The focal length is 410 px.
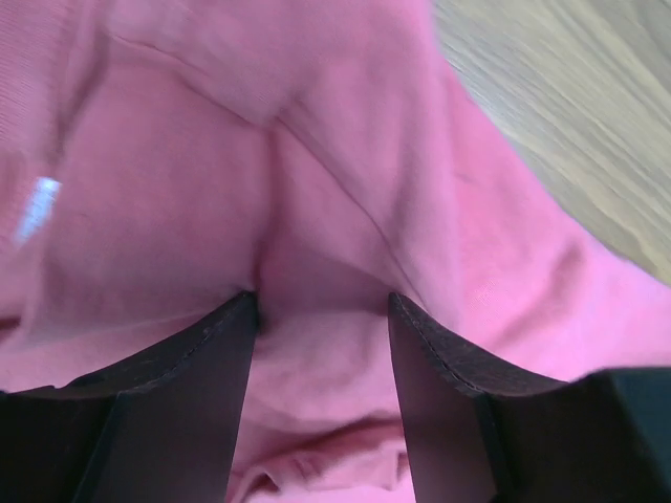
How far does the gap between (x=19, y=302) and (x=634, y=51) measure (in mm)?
242

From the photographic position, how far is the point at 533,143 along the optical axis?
6.58 inches

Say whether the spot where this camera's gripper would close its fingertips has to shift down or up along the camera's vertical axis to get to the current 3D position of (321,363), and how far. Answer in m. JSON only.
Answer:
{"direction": "down", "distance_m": 0.026}

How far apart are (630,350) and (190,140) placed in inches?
10.39

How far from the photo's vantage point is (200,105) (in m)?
0.122

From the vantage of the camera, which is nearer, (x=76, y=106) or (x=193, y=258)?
(x=76, y=106)

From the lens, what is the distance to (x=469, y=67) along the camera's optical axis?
145mm

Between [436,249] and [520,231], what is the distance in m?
0.043

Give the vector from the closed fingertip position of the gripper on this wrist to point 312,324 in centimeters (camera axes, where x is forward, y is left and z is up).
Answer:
(0.4, 0.4, -0.9)

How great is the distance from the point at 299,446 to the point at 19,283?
0.124 meters

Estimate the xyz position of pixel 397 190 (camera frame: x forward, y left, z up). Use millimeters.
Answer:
(138, -20, 23)

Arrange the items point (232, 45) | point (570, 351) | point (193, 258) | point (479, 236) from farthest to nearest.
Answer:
point (570, 351), point (479, 236), point (193, 258), point (232, 45)

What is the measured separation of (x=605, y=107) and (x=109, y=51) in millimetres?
185

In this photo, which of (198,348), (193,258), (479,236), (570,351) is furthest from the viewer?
(570,351)

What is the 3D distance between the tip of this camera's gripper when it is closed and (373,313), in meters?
0.022

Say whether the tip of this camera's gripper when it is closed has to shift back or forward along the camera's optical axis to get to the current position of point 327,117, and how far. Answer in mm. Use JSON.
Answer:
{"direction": "back", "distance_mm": 24}

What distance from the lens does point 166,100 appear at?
119 mm

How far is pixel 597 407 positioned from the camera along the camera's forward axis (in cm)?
3.7

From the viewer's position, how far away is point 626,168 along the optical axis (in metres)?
0.189

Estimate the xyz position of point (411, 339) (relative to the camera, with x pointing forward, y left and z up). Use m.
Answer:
(0.109, -0.019, -0.022)

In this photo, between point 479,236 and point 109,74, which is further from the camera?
point 479,236

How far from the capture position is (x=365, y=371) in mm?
170

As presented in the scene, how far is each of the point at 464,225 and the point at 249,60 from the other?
3.76 inches

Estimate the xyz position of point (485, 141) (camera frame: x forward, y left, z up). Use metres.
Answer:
(0.153, -0.055, 0.043)

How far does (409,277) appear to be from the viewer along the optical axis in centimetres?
15.2

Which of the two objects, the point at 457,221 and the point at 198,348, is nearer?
the point at 198,348

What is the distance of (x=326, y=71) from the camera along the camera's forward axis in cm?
12.1
